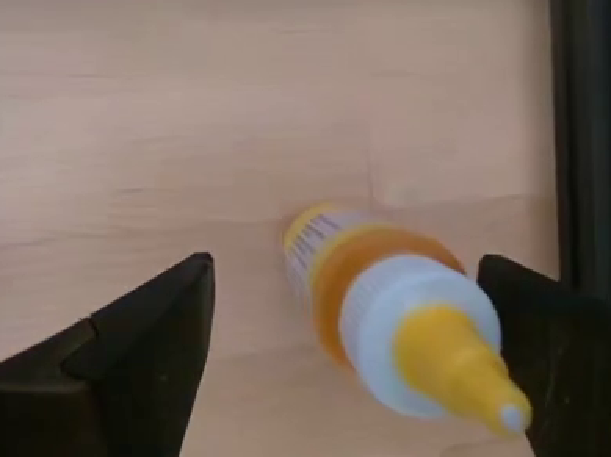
Prompt: Tell me the distance from the camera to the yellow bottle @ 394,312. (in cm) Just the number.
Response: 8.7

Prompt: Tell me the distance from the camera to the dark frame rail @ 589,124. (in cm) Just the number.
Response: 18.1

Prompt: How big is the sideways gap from the hand to the yellow bottle @ 394,312, and which way? (in cm) Just the number. Count right as positive.
Response: 0.4

Prompt: vertical gripper-frame offset to the dark frame rail @ 589,124? (in cm) Just the number. Positive means down.
Response: -1.8

